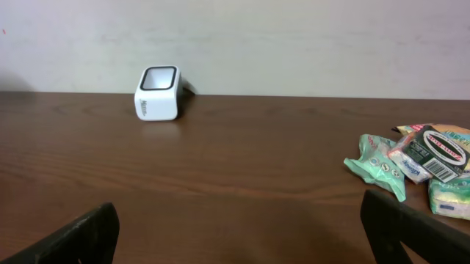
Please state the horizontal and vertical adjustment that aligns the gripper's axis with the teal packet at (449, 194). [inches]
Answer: It's 10 in to the right and 5 in down in the gripper's frame.
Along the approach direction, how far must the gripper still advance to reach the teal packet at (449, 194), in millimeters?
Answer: Estimated 156 mm.
